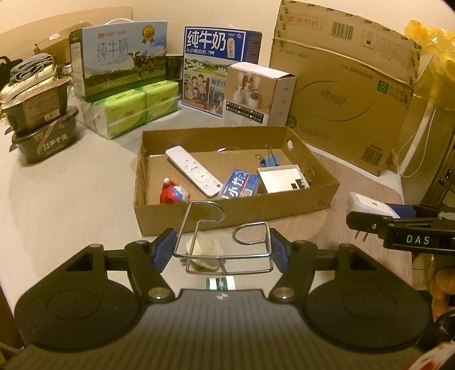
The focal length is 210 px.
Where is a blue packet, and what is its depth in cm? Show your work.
Pixel: (242, 185)
Edges: (225, 183), (256, 190)
Span in the image = sqrt((256 - 225)^2 + (190 - 183)^2) = 32 px
Real span: about 5.3 cm
Distance from the camera = focal length * real span / span in the image = 210 * 5.3 / 32 = 34.8 cm
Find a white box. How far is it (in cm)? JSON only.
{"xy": [281, 178], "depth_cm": 37.5}
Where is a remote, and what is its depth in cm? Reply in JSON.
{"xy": [193, 174], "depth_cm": 38.7}
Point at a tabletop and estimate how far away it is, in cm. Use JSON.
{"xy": [71, 205], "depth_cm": 30.9}
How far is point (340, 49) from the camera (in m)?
0.383
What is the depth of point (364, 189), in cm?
42.9
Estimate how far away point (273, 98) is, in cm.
42.7
